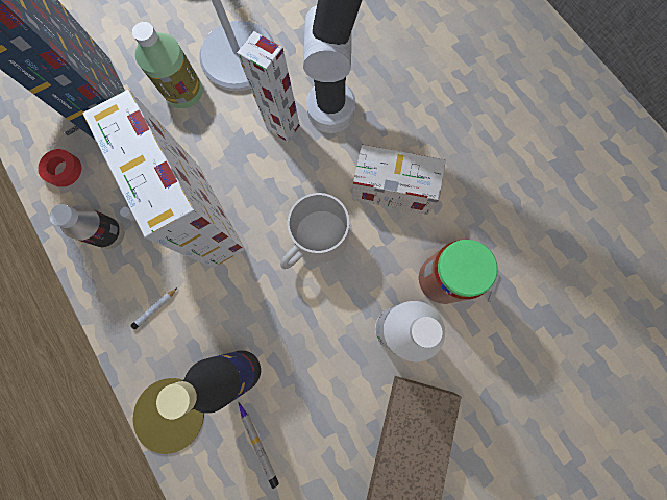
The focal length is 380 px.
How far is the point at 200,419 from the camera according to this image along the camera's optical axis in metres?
0.55

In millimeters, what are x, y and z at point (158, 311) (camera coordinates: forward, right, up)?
(587, -272, -97)

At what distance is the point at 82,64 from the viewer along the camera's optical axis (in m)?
0.51

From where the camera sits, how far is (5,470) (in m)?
1.29

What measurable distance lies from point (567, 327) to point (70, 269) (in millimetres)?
780

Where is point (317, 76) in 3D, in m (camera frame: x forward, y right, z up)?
(0.501, -0.021, 0.231)

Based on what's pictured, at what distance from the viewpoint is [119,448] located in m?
1.29

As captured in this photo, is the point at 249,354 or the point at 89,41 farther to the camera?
the point at 89,41

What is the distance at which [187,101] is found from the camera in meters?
0.64

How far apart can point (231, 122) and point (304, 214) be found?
216mm

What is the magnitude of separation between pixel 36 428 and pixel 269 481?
1.26m

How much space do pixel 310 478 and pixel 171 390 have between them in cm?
29.9

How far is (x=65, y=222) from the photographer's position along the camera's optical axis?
0.51 metres

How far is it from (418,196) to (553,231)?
23.9 cm

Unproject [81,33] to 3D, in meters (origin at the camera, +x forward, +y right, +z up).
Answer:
(0.584, -0.390, 0.335)

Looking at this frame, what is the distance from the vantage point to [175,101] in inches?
24.99

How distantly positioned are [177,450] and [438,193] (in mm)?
527

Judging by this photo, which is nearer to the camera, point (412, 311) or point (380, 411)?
point (412, 311)

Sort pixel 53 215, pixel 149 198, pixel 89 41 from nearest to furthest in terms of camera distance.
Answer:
1. pixel 149 198
2. pixel 53 215
3. pixel 89 41

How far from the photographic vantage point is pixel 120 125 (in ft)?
1.37

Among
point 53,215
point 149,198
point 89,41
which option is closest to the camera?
point 149,198

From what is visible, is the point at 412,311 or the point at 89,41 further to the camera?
the point at 89,41

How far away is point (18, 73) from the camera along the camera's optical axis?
0.43m
